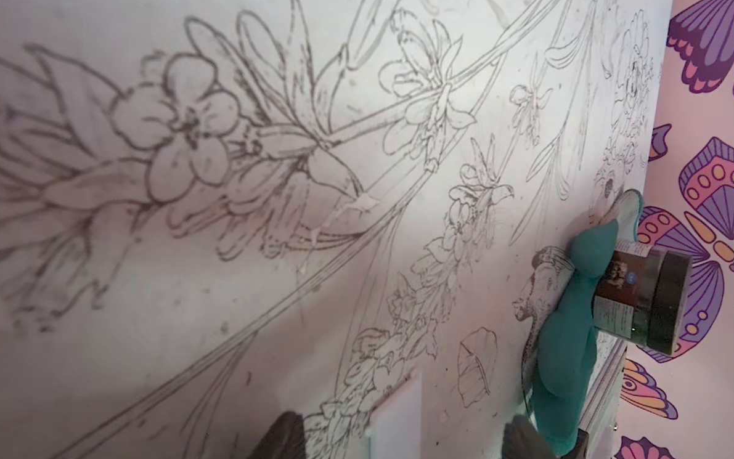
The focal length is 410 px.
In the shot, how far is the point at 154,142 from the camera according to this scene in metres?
0.07

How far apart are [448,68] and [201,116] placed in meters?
0.08

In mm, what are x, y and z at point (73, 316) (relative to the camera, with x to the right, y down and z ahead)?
(-45, 12, 70)

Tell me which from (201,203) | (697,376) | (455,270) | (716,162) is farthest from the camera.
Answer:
(697,376)

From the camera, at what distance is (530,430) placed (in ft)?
0.29

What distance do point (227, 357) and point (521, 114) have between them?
14.3 cm

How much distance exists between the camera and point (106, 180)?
6.8 cm

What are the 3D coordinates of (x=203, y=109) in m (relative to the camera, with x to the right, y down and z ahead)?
(-0.029, -0.020, 0.076)

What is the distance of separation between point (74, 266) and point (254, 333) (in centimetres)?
3.7

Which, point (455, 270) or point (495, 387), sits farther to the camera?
point (495, 387)

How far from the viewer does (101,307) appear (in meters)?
0.07

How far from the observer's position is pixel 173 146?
0.07m

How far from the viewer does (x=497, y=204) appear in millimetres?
169

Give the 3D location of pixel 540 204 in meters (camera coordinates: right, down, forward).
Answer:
(0.089, -0.012, 0.205)

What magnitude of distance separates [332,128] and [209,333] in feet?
0.16

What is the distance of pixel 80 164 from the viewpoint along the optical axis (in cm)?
6.6

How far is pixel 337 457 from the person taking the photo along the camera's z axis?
0.410ft

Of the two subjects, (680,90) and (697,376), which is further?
(697,376)

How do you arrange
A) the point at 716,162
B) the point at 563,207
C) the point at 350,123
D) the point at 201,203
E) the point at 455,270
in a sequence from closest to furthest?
the point at 201,203 → the point at 350,123 → the point at 455,270 → the point at 563,207 → the point at 716,162

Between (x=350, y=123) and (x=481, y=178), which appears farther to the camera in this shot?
(x=481, y=178)

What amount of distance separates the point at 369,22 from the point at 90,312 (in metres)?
0.08

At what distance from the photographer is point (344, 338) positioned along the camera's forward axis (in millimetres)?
116

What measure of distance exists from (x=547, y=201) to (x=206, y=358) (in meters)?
0.18
